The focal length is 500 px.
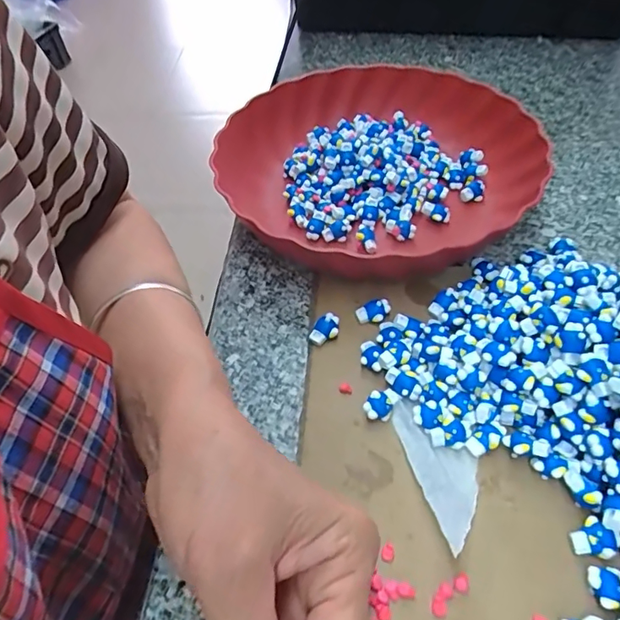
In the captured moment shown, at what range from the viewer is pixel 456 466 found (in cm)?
26.5

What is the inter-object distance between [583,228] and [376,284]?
0.173m

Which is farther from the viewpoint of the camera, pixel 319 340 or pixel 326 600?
pixel 319 340

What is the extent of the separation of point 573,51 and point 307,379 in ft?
1.898

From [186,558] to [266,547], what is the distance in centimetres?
2.5

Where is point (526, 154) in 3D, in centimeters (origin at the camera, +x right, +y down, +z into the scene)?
(17.1, -12.3, 39.3)

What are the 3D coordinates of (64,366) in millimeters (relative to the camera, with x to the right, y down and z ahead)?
(-91, 21, 186)

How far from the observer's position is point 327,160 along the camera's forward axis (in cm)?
40.1

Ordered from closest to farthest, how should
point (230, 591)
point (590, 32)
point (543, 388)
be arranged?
point (230, 591) < point (543, 388) < point (590, 32)

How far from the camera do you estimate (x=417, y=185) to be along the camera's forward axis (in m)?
0.399

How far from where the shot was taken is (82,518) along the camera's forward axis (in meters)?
0.186

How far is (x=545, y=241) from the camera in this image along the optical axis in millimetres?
372

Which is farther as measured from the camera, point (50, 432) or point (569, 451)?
point (569, 451)

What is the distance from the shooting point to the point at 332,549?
0.171m

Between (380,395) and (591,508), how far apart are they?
0.114m

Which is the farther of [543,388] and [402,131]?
[402,131]

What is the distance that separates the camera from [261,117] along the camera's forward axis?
435 millimetres

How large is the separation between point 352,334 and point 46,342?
0.188 m

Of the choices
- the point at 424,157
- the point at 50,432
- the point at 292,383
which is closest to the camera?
the point at 50,432

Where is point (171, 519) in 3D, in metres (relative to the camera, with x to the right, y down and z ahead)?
(-0.045, 0.067, 0.160)

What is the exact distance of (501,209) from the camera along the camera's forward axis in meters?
0.386

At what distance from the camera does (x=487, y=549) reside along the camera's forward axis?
237 mm
